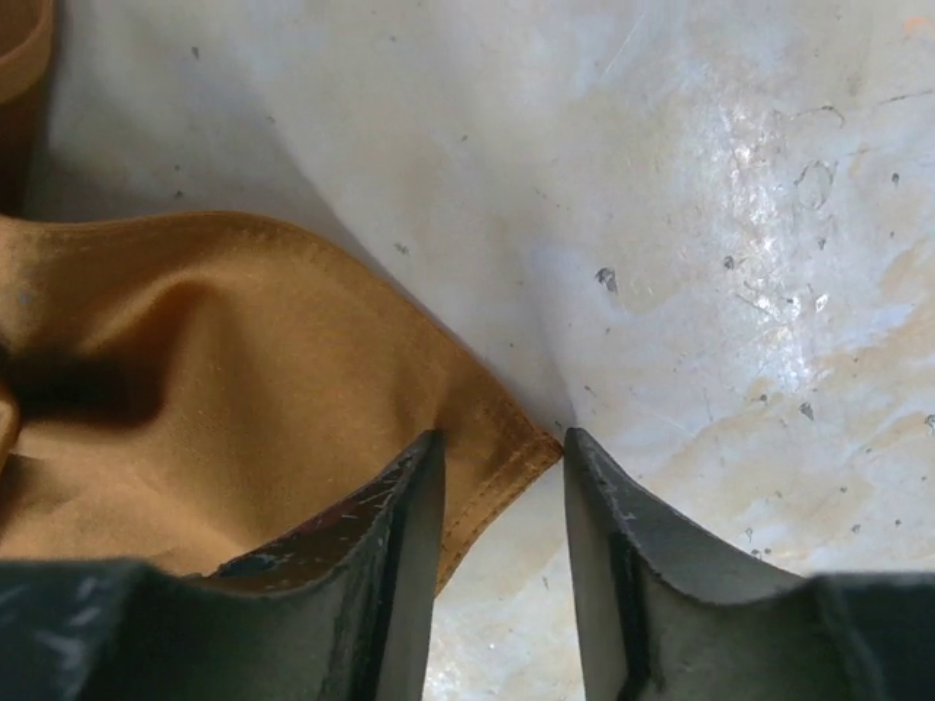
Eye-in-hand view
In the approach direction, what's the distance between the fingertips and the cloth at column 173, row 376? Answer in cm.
About 0.5 centimetres, forward only.
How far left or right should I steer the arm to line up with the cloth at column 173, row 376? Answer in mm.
It's 72 millimetres left.
